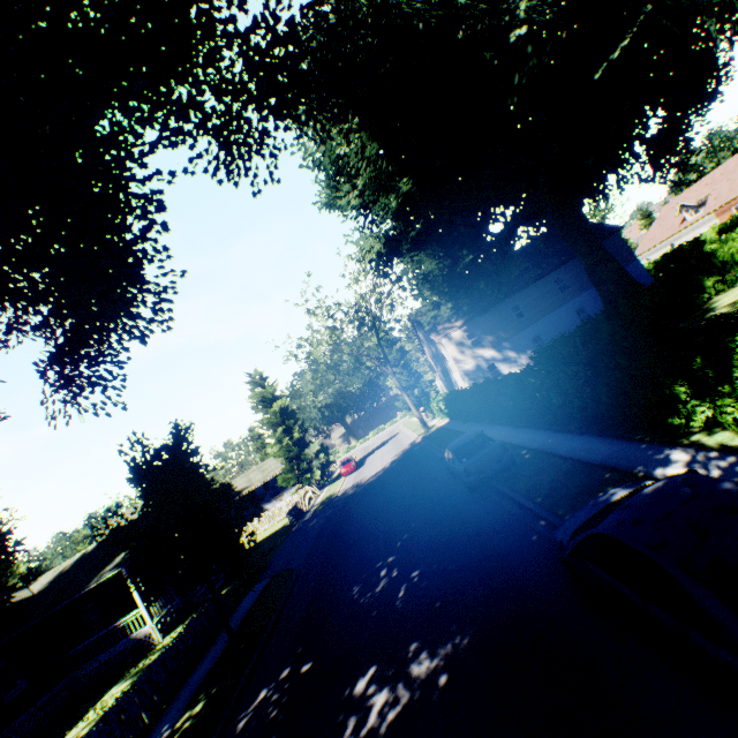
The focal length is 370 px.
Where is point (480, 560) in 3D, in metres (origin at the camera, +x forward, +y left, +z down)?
(8.74, -2.64, 4.55)

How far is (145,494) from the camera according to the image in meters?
12.0

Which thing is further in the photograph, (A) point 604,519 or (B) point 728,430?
(B) point 728,430

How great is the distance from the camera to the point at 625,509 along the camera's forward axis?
462 cm

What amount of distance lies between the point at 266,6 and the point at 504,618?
613 inches

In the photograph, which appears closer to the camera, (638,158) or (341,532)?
(341,532)

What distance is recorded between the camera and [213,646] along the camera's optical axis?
1370 cm

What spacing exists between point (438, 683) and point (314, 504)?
2959 centimetres

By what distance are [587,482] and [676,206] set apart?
60.5 m

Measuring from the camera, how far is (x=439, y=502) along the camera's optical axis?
1441 centimetres

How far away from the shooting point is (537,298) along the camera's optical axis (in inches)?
1382

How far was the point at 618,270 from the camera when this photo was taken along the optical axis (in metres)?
23.0

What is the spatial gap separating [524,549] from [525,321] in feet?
99.2

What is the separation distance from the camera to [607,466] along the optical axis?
9.23m

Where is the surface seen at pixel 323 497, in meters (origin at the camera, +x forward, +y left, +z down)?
(34.69, 4.28, 12.09)

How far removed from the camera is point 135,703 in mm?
10578

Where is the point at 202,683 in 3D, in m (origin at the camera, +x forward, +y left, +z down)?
(11.19, 5.05, 9.53)

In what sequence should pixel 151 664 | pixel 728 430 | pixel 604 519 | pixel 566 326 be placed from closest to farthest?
pixel 604 519 < pixel 728 430 < pixel 151 664 < pixel 566 326

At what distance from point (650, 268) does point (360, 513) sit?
148 feet

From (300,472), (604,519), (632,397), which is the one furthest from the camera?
(300,472)

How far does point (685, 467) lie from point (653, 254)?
66.4 metres

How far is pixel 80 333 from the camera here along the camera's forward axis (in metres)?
15.9

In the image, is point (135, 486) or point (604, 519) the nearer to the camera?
point (604, 519)
